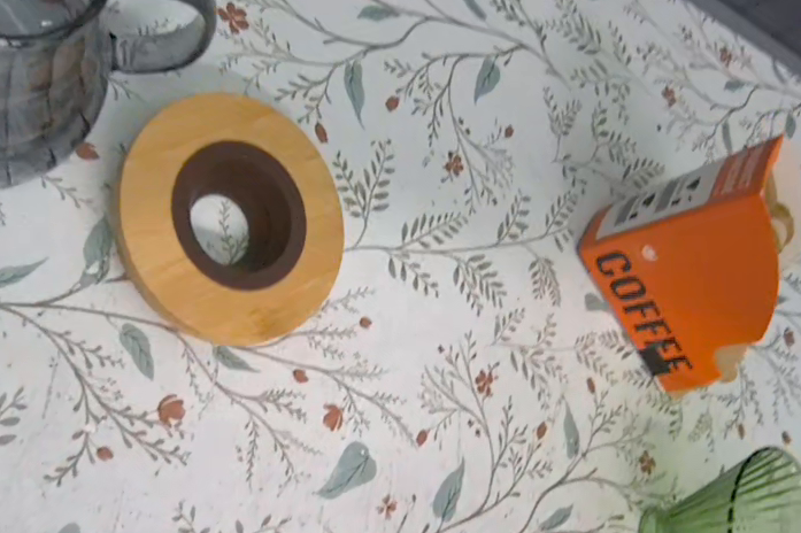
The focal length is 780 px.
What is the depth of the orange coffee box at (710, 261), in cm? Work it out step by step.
Physical span ≈ 9.9 cm
Edges: (673, 178), (748, 347)
Span in pixels = sqrt((748 - 673)^2 + (347 - 178)^2) = 185 px
Distance from the camera = focal length * physical span / span in pixels = 780 * 9.9 / 185 = 41.7 cm
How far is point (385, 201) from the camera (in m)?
0.399
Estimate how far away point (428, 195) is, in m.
0.416
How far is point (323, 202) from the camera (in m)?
0.345
